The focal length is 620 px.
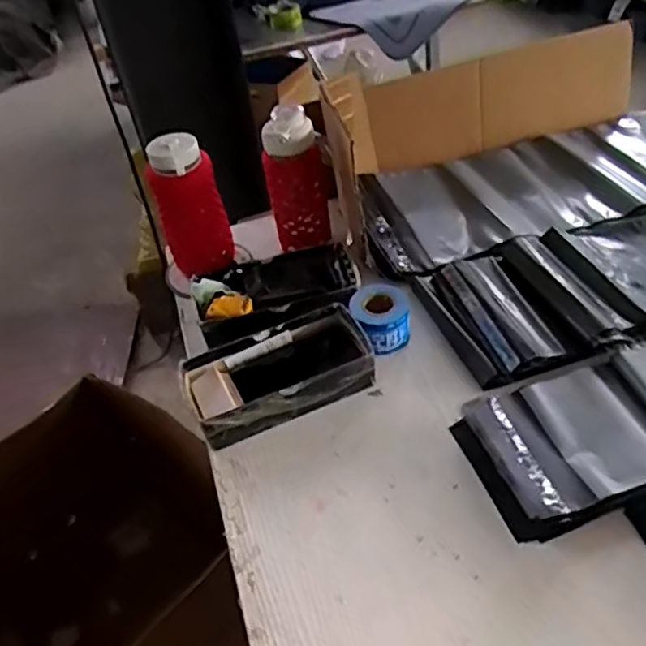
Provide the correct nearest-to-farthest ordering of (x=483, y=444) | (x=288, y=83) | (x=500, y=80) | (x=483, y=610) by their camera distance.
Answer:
(x=483, y=610) < (x=483, y=444) < (x=500, y=80) < (x=288, y=83)

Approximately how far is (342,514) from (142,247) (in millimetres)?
1528

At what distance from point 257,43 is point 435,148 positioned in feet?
2.298

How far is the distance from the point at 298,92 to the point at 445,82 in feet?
3.838

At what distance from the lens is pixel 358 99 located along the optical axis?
100.6 centimetres

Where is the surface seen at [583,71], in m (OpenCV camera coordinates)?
(0.445, -0.431, 1.066)

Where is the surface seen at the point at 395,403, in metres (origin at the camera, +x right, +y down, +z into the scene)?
(0.087, 0.097, 0.749)

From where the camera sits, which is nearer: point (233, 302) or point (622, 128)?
point (233, 302)

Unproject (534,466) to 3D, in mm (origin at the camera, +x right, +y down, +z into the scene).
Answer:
(209, 141, 615)

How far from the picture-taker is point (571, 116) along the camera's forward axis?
3.670ft

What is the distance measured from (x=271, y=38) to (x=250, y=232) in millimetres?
914

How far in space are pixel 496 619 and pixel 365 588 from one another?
122 millimetres

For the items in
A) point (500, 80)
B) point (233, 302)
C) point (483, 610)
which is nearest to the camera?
point (483, 610)

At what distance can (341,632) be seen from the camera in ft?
1.885

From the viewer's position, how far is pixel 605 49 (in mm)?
1064

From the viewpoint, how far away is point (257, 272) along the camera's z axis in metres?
0.867

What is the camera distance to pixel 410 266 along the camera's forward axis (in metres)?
0.902

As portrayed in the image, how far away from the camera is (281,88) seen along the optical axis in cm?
211.4

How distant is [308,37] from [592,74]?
93.9cm

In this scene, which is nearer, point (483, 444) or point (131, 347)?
point (483, 444)

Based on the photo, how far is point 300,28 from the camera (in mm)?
1764

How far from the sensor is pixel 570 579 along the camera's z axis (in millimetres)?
586

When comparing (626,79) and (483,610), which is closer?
(483,610)
